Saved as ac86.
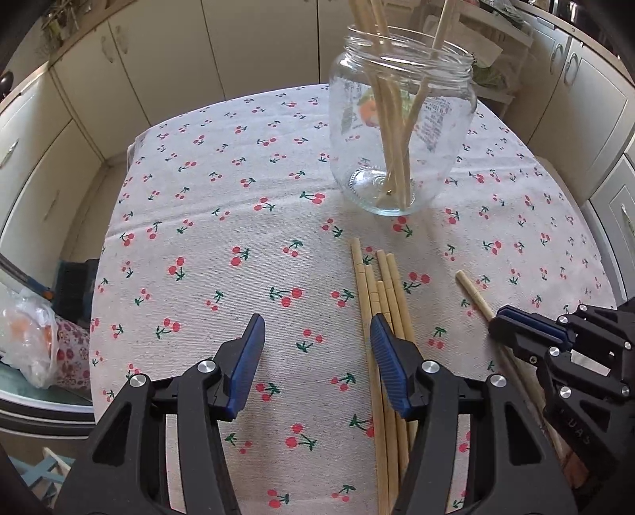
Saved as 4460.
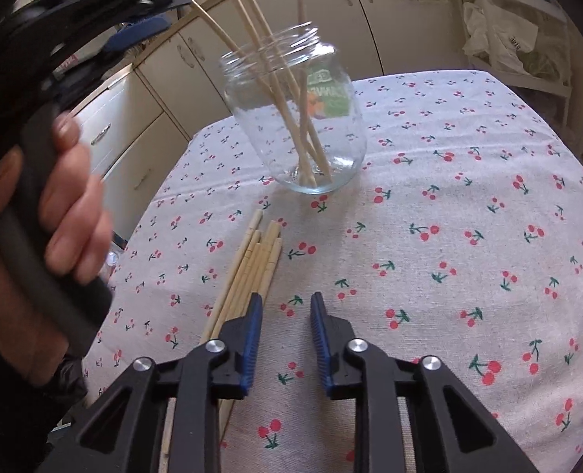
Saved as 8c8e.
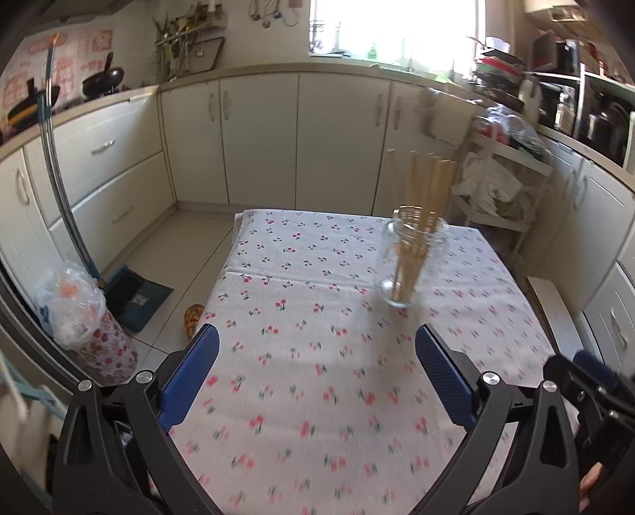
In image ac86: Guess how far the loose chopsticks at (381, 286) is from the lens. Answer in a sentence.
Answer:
The range from the camera to the loose chopsticks at (381, 286) is 14.2 centimetres.
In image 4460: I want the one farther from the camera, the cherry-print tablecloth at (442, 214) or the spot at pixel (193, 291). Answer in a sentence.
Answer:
Of the cherry-print tablecloth at (442, 214) and the spot at pixel (193, 291), the more remote from the camera is the spot at pixel (193, 291).
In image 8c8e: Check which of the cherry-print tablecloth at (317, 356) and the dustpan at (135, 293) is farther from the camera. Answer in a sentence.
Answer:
Of the cherry-print tablecloth at (317, 356) and the dustpan at (135, 293), the camera is farther from the dustpan.
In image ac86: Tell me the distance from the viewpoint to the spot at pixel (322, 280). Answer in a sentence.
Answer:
The distance from the camera to the spot at pixel (322, 280) is 14.6 centimetres.
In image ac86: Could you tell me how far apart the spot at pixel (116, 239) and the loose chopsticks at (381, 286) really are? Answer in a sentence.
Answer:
The estimated distance from the loose chopsticks at (381, 286) to the spot at pixel (116, 239) is 21.8 centimetres.
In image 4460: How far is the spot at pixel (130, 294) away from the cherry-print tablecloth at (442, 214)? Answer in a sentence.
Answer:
A string stretched from the spot at pixel (130, 294) to the cherry-print tablecloth at (442, 214) would measure 27.6 centimetres.
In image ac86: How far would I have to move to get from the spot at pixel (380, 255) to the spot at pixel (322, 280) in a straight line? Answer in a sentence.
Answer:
The spot at pixel (380, 255) and the spot at pixel (322, 280) sit about 4.1 centimetres from each other.
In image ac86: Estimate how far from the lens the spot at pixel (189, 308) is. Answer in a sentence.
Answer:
The distance from the camera to the spot at pixel (189, 308) is 13.7 centimetres.
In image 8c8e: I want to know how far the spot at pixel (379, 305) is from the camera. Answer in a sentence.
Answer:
From the look of it, the spot at pixel (379, 305) is 31.3 centimetres from the camera.
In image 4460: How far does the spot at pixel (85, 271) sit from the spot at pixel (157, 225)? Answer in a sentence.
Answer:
The actual distance between the spot at pixel (157, 225) and the spot at pixel (85, 271) is close to 19.4 centimetres.
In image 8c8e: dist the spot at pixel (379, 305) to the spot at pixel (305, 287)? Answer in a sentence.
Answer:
The Euclidean distance from the spot at pixel (379, 305) to the spot at pixel (305, 287) measures 10.2 centimetres.
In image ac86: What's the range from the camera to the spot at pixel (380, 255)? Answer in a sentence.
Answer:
From the look of it, the spot at pixel (380, 255) is 15.2 centimetres from the camera.
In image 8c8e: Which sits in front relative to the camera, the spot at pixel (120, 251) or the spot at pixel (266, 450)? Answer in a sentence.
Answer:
Of the spot at pixel (120, 251) and the spot at pixel (266, 450), the one in front from the camera's view is the spot at pixel (266, 450).
